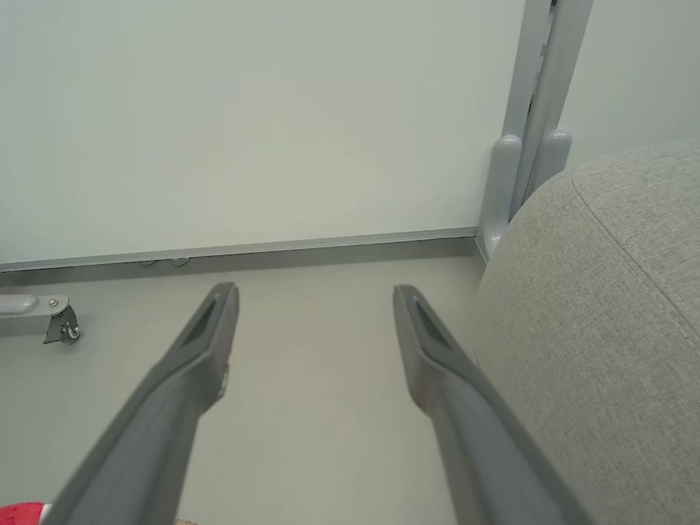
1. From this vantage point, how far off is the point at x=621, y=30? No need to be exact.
about 50 centimeters
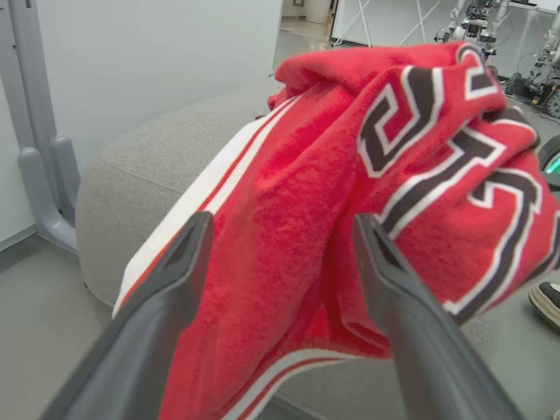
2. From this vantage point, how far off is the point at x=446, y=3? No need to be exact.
about 333 centimeters
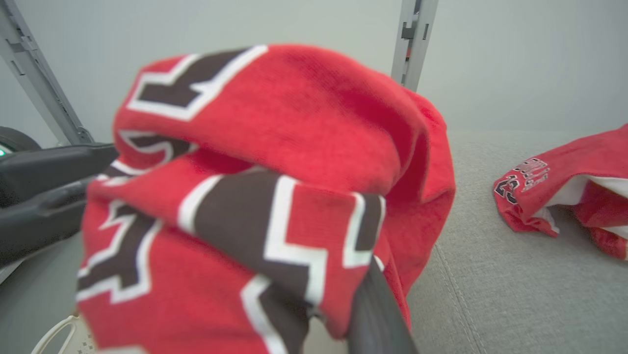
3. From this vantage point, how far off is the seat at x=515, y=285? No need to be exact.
about 21 centimeters
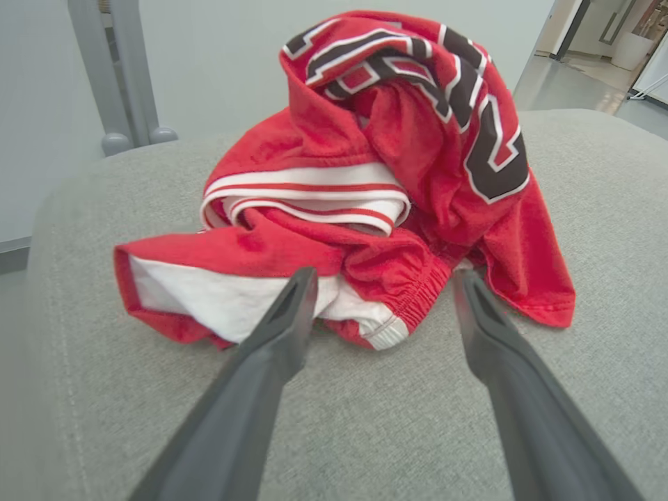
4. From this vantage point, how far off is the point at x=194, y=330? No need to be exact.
about 18 centimeters
